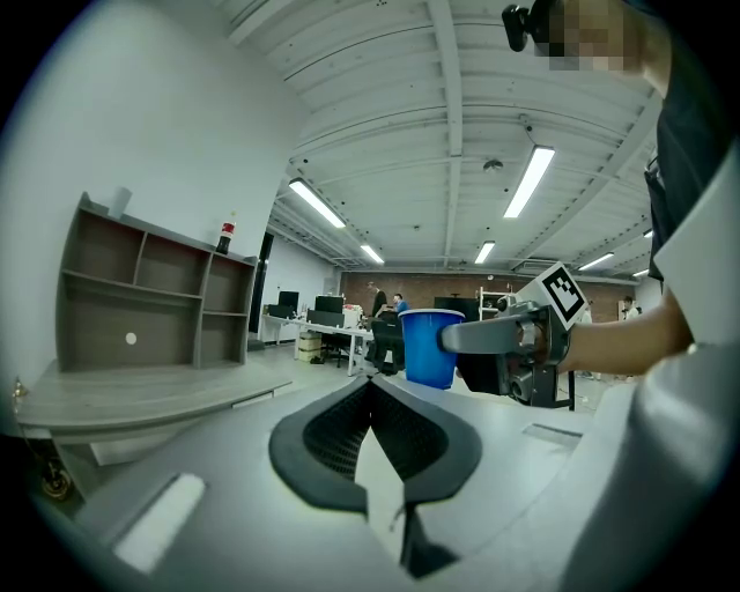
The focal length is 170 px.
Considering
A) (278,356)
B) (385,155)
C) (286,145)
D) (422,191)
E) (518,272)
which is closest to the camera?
(286,145)

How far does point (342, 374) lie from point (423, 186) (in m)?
3.198

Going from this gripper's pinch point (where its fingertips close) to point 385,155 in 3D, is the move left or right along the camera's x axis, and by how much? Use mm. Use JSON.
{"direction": "right", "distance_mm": 189}

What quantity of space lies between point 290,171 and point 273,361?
304.9 centimetres

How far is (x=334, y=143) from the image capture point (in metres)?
1.653

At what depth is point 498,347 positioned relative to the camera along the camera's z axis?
14.3 centimetres

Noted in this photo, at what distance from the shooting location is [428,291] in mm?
4953

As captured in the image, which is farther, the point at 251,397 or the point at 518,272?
the point at 518,272

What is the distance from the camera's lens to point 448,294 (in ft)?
15.728

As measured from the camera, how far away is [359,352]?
322.9cm

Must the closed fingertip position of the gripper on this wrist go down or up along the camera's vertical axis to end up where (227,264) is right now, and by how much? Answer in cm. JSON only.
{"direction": "up", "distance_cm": 20.9}

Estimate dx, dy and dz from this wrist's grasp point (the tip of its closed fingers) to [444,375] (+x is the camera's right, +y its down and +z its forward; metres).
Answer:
(0.073, 0.037, 0.060)

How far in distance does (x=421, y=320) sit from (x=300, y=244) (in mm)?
4787

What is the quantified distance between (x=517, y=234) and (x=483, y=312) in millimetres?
2152

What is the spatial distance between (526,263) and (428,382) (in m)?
5.515

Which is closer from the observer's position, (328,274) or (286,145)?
(286,145)

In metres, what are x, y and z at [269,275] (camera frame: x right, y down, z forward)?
(-2.345, -0.383, 3.805)

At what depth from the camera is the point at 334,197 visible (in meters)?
2.735

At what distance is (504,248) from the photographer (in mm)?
3534

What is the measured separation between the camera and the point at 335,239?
4.351 m

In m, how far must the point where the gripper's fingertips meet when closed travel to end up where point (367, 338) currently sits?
2.594

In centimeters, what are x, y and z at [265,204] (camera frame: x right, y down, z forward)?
(-70.0, -59.4, 100.6)

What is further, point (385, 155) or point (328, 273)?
point (328, 273)

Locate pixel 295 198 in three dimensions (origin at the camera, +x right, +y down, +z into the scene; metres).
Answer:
(-1.288, -1.638, 2.711)

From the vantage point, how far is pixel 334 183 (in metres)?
2.385

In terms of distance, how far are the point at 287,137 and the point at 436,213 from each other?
257.6 centimetres

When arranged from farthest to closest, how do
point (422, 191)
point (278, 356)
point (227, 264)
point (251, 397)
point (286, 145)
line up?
point (278, 356)
point (422, 191)
point (286, 145)
point (227, 264)
point (251, 397)
